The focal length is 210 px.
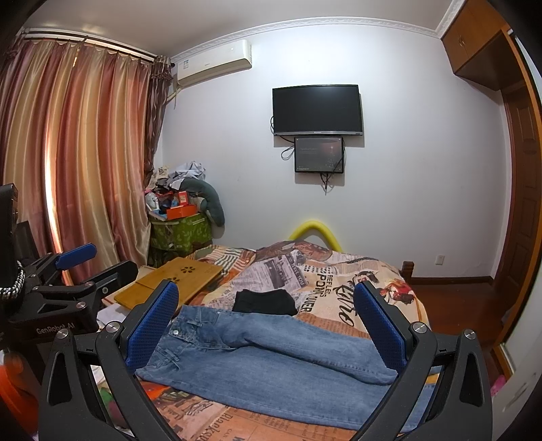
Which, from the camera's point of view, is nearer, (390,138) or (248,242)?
(390,138)

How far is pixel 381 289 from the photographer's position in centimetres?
66.0

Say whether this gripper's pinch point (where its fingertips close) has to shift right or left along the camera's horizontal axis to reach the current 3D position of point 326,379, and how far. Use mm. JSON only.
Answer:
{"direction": "right", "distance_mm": 122}

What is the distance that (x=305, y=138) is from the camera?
61.34 inches

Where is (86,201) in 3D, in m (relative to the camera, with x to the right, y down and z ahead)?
(-1.396, -0.193, 1.185)

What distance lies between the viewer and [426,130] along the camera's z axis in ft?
4.045

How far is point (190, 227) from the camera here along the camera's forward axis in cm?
173.8

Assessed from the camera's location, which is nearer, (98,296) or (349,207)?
(98,296)

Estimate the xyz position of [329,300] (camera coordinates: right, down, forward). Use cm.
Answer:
(21.7, 24.5, 64.2)

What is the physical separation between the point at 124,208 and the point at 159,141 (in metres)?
0.954

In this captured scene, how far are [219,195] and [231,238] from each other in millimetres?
442

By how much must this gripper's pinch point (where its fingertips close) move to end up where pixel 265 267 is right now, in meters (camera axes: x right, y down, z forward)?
(0.000, 0.154, 0.835)

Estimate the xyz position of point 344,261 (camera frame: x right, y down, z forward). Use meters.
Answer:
(0.375, 0.166, 0.923)

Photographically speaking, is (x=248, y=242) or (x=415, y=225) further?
(x=248, y=242)

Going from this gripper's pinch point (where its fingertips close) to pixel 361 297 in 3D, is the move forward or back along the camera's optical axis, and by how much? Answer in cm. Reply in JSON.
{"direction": "back", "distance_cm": 2.4}

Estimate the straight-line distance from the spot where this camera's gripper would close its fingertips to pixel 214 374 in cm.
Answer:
34.5

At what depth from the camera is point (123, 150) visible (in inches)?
59.50

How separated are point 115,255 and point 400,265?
2513mm

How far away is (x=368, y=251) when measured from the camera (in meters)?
1.658

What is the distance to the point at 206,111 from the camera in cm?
184.7

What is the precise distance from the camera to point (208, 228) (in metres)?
2.015

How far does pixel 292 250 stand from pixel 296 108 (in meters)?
1.211

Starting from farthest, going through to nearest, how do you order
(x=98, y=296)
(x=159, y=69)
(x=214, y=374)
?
(x=159, y=69)
(x=214, y=374)
(x=98, y=296)

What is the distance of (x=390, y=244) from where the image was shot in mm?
1579

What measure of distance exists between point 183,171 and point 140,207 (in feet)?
1.777

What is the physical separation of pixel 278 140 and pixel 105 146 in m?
1.566

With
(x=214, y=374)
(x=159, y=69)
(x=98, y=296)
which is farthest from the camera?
(x=159, y=69)
